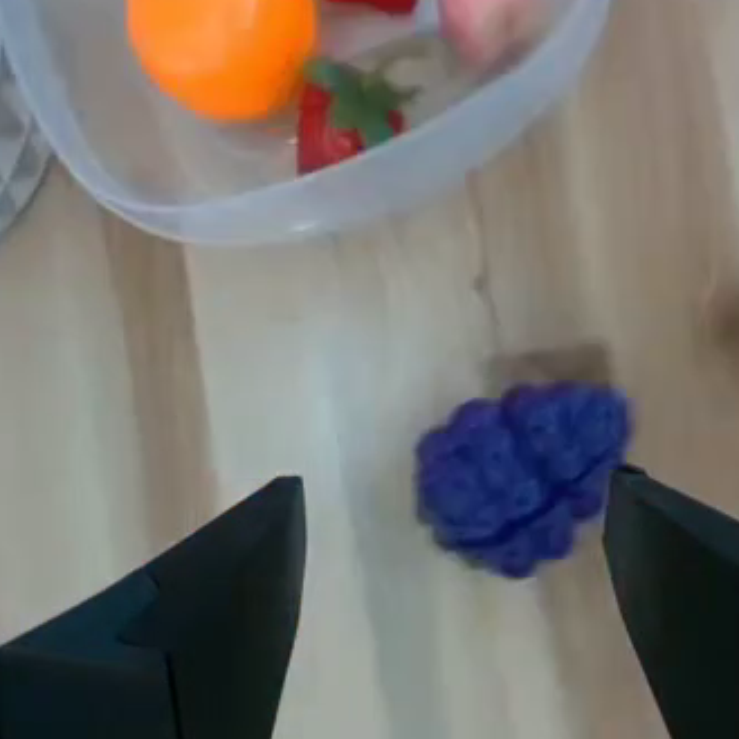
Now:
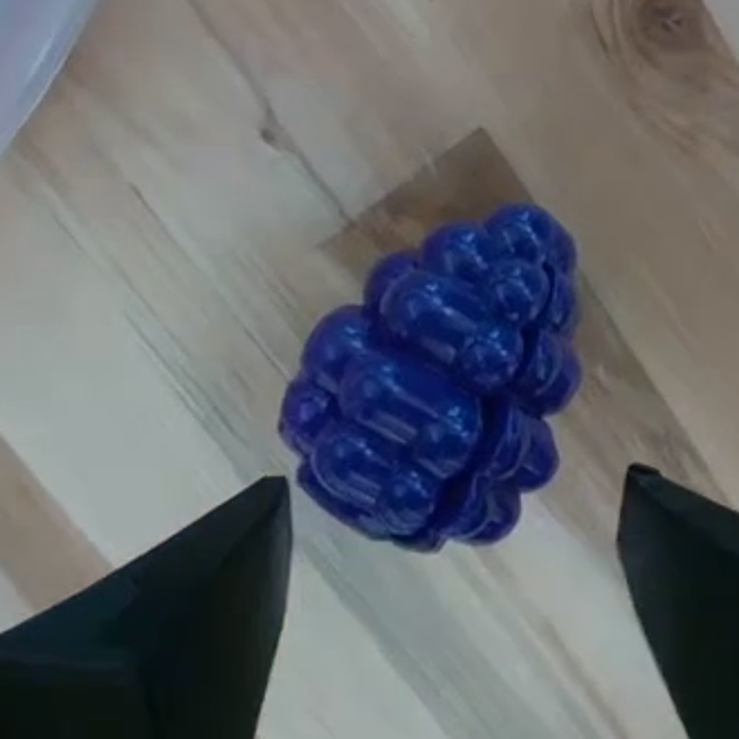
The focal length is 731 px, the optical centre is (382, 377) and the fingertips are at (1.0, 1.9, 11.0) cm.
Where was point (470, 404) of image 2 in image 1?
[543, 484]
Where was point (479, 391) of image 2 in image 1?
[551, 479]
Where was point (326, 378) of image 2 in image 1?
[461, 432]
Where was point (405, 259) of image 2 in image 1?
[533, 388]
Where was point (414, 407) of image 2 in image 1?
[508, 470]
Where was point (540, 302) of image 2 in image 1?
[605, 446]
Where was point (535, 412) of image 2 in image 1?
[573, 513]
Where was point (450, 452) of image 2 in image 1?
[519, 504]
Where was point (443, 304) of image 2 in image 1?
[550, 421]
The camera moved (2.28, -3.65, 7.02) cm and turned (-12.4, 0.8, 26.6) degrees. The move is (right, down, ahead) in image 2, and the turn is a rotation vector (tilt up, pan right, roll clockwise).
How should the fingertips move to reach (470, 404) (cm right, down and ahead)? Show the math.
In image 1: (543, 484)
Lens distortion: small
Without the rotation = (543, 484) rotated by (12.4, -0.8, -26.6) degrees = (528, 249)
Shift in y = 249 - 404 = -155 px
Pixels from centre = 249 - 377 = -128 px
Depth = (focal length * move down - pixels from centre * move ahead) / shift = (731 * (-3.65) - (-128) * 7.02) / (-155) = (-2668.15 - (-898.56)) / (-155) = -1769.59 / (-155) = 11.4 cm
Right of the camera = (x - centre x) * depth / focal length = (470 - 382) * 11.4 / 731 = 1.4 cm
Down from the camera = (y - centre y) * depth / focal length = (404 - 377) * 11.4 / 731 = 0.4 cm
Offset = (right, down, depth) - fingertips = (1.4, 0.4, 11.4) - (1.0, 1.9, 11.0) = (0.4, -1.5, 0.4) cm
If I closed now, would that point be between the fingertips? maybe
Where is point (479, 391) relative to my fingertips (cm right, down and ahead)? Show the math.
In image 1: (551, 479)
Lens distortion: small
Without the rotation = (551, 479) rotated by (12.4, -0.8, -26.6) degrees = (533, 241)
Shift in y = 241 - 391 = -150 px
Pixels from centre = 241 - 377 = -136 px
Depth = (focal length * move down - pixels from centre * move ahead) / shift = (731 * (-3.65) - (-136) * 7.02) / (-150) = (-2668.15 - (-954.72)) / (-150) = -1713.43 / (-150) = 11.4 cm
Right of the camera = (x - centre x) * depth / focal length = (479 - 382) * 11.4 / 731 = 1.5 cm
Down from the camera = (y - centre y) * depth / focal length = (391 - 377) * 11.4 / 731 = 0.2 cm
Offset = (right, down, depth) - fingertips = (1.5, 0.2, 11.4) - (1.0, 1.9, 11.0) = (0.5, -1.7, 0.4) cm
If I closed now, would that point be between the fingertips? maybe
